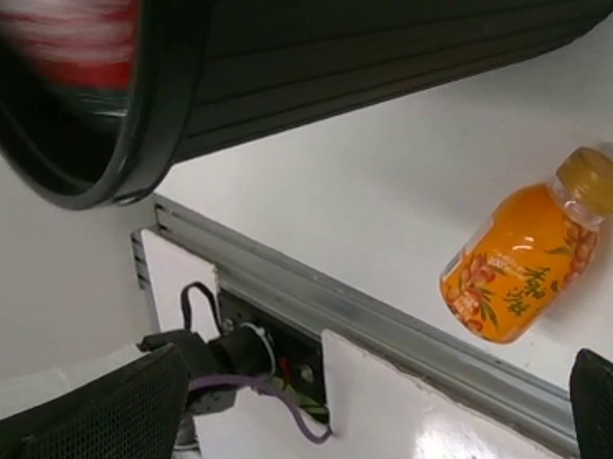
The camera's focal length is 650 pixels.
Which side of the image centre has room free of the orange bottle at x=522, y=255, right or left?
Left
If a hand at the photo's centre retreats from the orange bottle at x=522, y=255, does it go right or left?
Left
